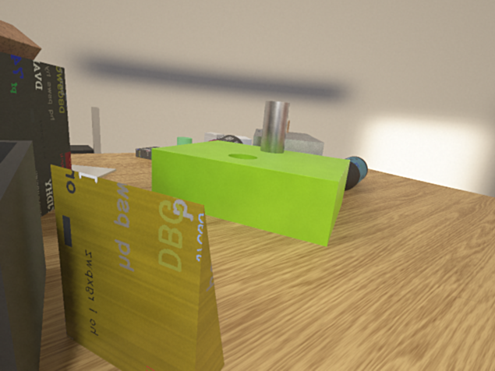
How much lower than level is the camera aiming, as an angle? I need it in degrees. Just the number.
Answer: 15
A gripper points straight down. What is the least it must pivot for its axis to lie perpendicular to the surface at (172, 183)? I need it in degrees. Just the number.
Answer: 90
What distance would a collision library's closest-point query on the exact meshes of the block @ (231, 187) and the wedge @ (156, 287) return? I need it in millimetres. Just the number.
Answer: 158
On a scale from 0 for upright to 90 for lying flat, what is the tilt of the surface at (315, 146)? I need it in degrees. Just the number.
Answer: 0
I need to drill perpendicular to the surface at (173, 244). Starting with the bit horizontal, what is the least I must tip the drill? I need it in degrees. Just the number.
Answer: 0
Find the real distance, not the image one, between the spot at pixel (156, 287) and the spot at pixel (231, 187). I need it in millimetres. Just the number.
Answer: 196
